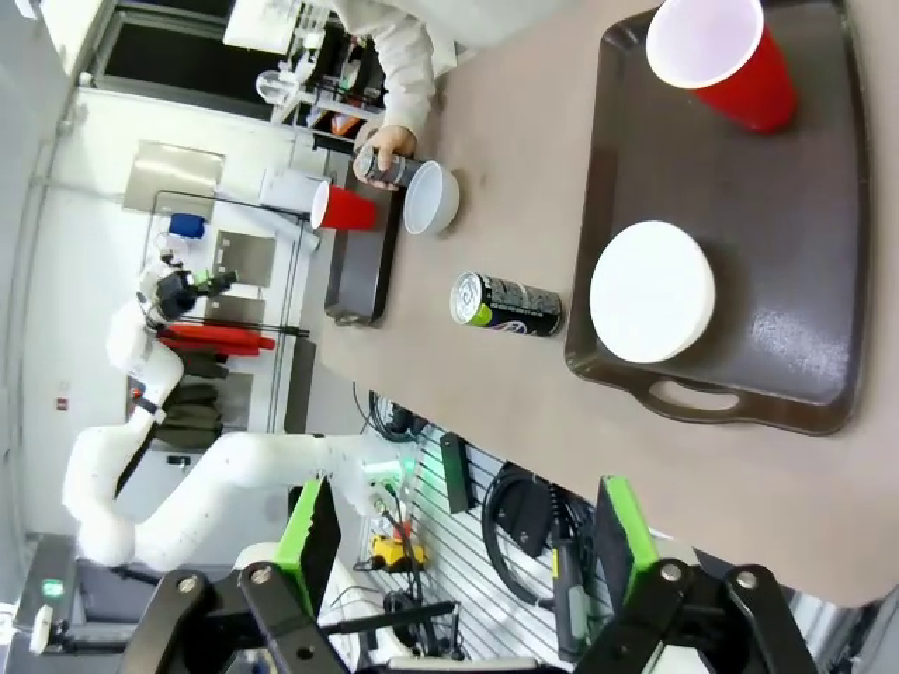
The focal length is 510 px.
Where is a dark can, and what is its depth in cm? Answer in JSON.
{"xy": [492, 302], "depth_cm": 48.2}
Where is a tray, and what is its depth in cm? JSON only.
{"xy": [776, 207], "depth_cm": 33.6}
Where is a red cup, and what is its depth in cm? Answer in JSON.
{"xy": [710, 48], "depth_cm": 30.9}
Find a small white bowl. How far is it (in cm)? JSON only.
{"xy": [431, 197], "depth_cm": 74.5}
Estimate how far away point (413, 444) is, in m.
1.06
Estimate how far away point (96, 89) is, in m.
3.44
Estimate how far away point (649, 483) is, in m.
0.42
